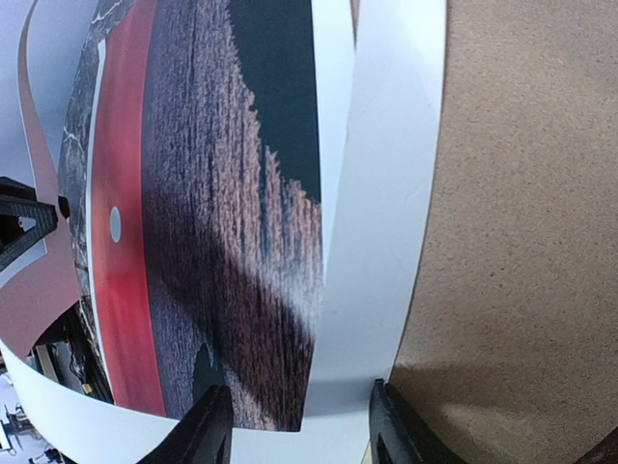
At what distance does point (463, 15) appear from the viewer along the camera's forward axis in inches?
2.83

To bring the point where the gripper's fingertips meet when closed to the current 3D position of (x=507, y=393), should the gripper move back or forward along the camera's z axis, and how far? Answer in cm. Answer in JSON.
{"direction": "back", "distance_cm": 2.2}

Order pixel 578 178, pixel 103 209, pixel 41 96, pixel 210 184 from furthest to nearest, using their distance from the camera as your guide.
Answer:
pixel 41 96 > pixel 103 209 > pixel 210 184 > pixel 578 178

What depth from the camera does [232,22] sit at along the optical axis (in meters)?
0.131

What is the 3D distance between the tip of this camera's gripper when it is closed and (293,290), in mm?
39

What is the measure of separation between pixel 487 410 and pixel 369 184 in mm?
76

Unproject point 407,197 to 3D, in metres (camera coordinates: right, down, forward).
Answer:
(0.030, -0.010, 0.089)

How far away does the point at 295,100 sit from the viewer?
11.1 cm

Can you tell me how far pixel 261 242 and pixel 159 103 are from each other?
0.115 metres

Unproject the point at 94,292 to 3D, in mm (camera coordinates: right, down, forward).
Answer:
(-200, 58, 276)

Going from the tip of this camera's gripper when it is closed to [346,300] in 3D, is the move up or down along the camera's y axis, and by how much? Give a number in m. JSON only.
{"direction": "up", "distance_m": 0.031}

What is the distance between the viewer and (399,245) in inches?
3.60

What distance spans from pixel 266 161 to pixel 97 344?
32.8 centimetres

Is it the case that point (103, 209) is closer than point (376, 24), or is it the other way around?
point (376, 24)

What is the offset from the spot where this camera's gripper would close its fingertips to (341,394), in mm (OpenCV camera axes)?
(14, 4, 12)

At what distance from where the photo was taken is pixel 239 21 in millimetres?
128

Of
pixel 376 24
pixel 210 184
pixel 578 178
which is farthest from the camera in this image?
pixel 210 184

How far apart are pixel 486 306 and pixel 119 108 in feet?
0.870

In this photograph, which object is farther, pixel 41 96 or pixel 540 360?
pixel 41 96

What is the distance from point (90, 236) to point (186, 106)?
0.199m

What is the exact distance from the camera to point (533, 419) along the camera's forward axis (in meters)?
0.066

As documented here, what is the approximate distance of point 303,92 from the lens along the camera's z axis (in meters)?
0.109

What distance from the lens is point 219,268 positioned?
0.468 ft

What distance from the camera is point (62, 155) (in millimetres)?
395

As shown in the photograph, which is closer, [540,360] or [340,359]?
[540,360]

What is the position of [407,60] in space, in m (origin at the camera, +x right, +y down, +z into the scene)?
(0.031, -0.050, 0.084)

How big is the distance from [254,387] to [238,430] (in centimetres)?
3.4
